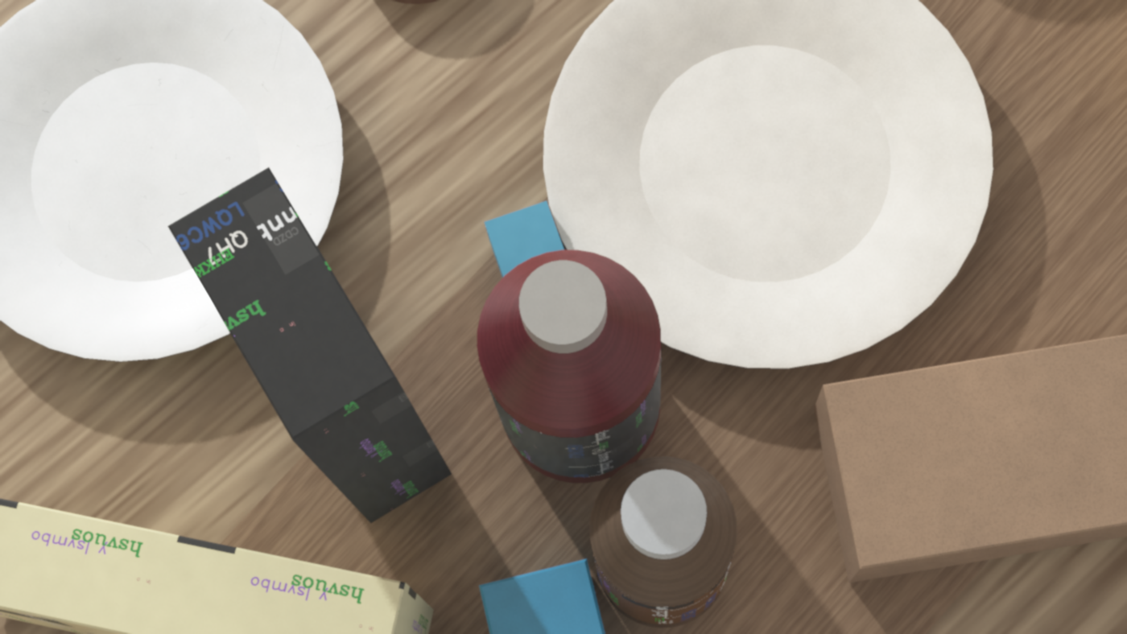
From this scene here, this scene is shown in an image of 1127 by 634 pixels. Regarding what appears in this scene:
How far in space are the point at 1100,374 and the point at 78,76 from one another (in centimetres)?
46.3

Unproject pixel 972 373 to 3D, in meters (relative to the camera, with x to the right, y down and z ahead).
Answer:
(0.164, 0.023, 0.775)

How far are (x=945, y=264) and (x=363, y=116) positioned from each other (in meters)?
0.27

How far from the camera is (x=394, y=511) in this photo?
819 mm

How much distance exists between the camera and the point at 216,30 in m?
0.87

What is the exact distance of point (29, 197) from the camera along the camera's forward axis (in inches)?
33.82

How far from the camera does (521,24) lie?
874mm

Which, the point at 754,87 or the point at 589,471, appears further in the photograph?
the point at 754,87

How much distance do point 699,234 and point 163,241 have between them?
23.5cm

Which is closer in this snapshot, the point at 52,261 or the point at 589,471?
the point at 589,471

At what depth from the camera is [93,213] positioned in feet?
2.81

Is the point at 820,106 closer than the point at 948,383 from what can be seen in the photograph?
No

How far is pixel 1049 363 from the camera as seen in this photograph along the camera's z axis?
77.4 cm

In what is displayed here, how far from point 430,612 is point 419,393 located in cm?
9.6

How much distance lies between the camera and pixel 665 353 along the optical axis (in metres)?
0.83

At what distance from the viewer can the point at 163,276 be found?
2.780ft

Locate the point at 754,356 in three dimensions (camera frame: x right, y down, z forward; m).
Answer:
(0.080, 0.017, 0.810)
